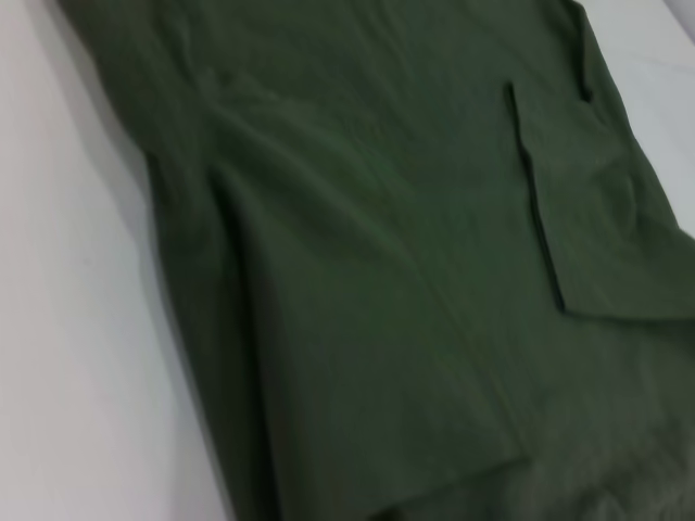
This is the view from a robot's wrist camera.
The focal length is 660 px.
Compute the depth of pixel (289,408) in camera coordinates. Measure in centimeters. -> 21.9cm, roughly.
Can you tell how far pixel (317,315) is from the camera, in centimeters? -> Depth: 24.6cm.
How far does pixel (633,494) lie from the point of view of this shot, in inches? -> Roughly 11.7in.
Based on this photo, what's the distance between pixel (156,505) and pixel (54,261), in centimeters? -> Around 8.0cm, point to point.
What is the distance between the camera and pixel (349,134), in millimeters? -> Roughly 319mm.
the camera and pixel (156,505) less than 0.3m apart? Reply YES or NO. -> YES.
